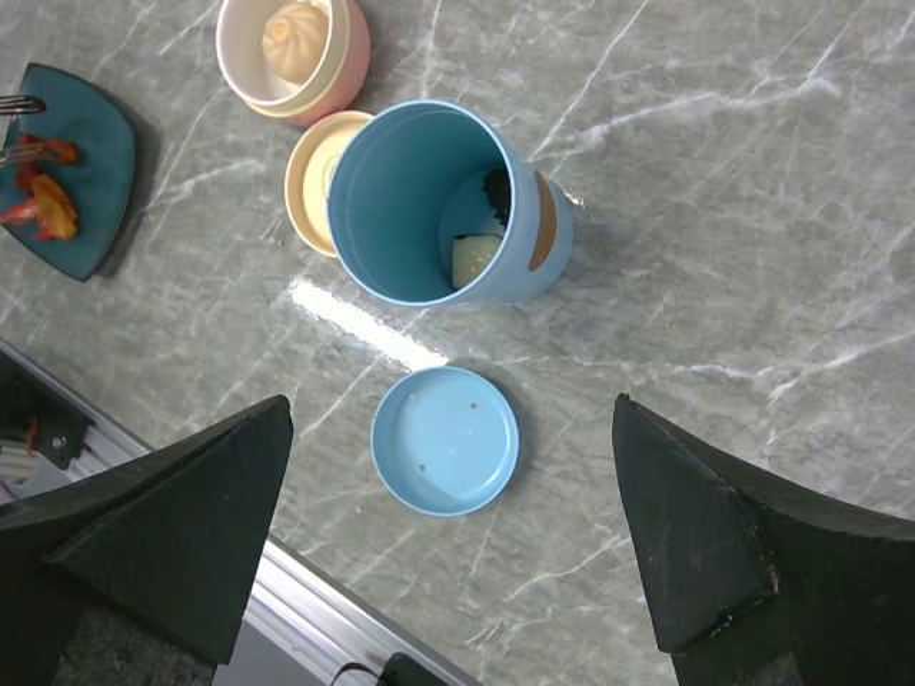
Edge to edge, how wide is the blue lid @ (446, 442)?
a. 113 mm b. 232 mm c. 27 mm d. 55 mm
a. 113 mm
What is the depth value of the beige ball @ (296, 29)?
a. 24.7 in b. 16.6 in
b. 16.6 in
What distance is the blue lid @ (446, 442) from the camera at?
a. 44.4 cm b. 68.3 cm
a. 44.4 cm
